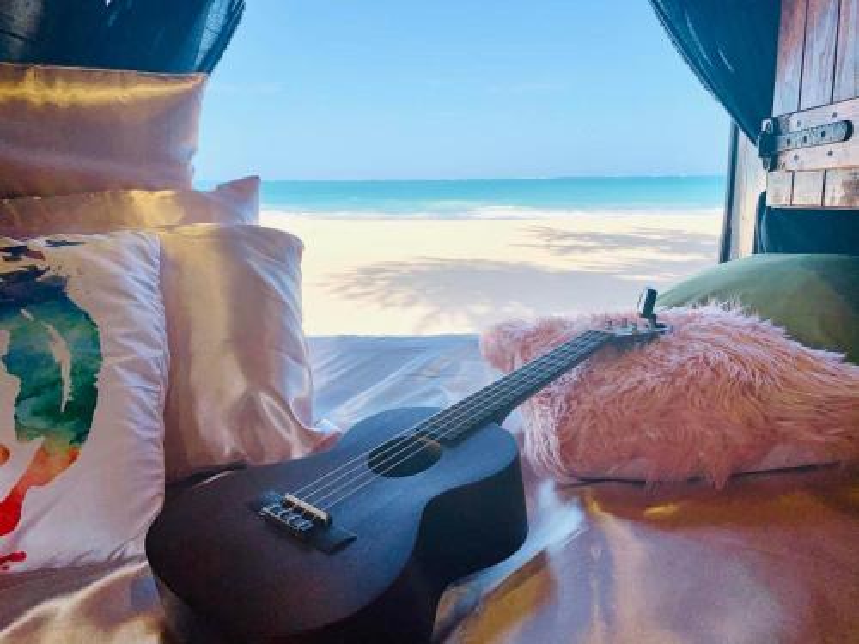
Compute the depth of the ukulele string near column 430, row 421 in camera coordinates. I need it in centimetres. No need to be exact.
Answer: Depth: 67 centimetres.
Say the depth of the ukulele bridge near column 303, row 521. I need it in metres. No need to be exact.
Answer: The camera is 0.54 metres from the ukulele bridge near column 303, row 521.
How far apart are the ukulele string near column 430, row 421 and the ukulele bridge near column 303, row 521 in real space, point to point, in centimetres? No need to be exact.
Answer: Around 18 centimetres.
